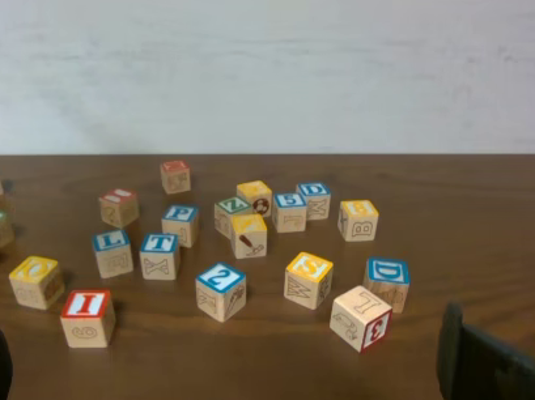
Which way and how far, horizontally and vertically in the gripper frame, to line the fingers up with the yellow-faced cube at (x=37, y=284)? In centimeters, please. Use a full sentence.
To center the yellow-faced cube at (x=37, y=284) on the tool axis, the gripper moves 14.7 centimeters left and 12.1 centimeters down.
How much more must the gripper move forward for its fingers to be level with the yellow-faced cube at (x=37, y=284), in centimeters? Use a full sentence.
The fingertips would come level with the yellow-faced cube at (x=37, y=284) after a forward move of 21.0 centimeters.
